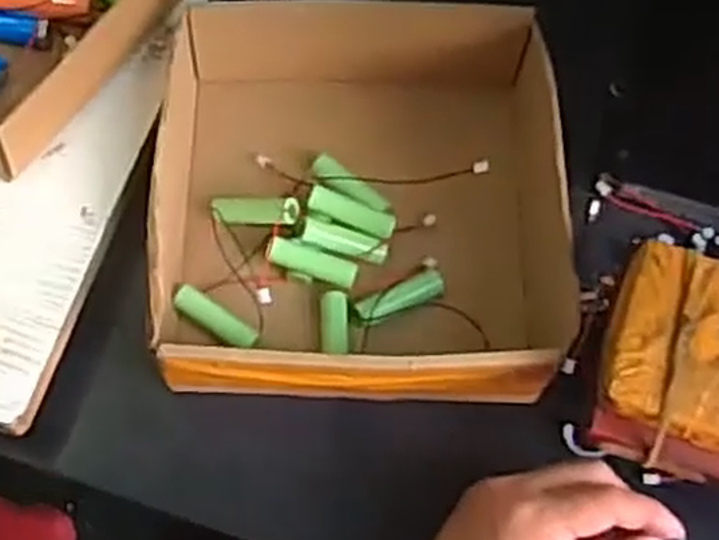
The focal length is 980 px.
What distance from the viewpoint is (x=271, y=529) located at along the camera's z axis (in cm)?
48.3

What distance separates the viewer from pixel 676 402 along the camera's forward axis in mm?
426

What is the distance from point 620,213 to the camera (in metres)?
0.568

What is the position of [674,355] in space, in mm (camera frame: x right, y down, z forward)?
(130, 36, 432)

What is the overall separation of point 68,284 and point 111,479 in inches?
4.02

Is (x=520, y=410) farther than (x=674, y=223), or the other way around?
(x=674, y=223)

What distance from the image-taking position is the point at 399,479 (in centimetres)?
49.6

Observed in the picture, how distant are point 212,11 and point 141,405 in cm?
22.6

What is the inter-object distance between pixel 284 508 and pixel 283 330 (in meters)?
0.095

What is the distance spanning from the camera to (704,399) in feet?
1.391

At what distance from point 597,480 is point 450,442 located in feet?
0.286

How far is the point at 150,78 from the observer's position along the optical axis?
0.557 meters

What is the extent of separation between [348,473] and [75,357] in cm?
15.6

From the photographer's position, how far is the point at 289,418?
20.34 inches

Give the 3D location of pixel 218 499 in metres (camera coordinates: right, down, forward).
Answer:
(-0.072, 0.116, 0.492)

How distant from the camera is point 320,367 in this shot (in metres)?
0.470

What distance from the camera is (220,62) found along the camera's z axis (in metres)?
0.568

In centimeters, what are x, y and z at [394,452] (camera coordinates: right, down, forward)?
(1.6, 9.2, 50.2)

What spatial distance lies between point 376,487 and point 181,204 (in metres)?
0.187
